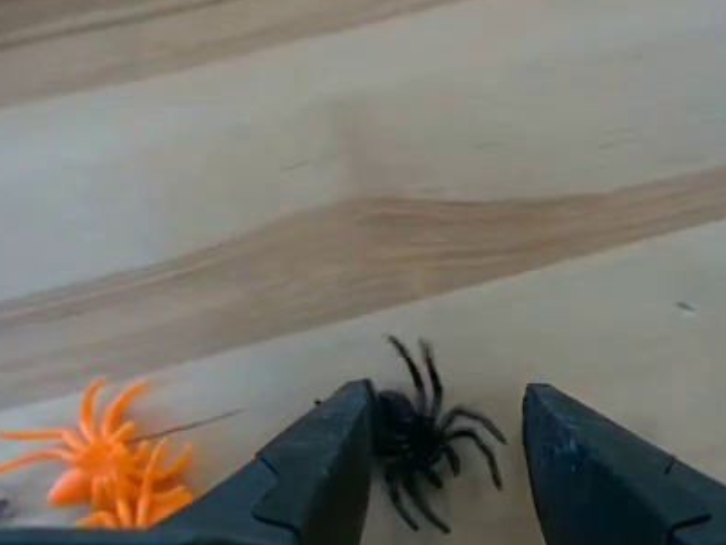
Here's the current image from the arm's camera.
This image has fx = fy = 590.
To approach the orange spider seen at x=98, y=455 from the side away from the tiny black plastic spider seen at x=414, y=435, do I come in from the left or right, in the camera view?
Answer:
Left.
If the orange spider seen at x=98, y=455 were knocked straight sideways toward the closer of the photo's left and right edges, which edge would it head for, right or left?
Answer:
Left.
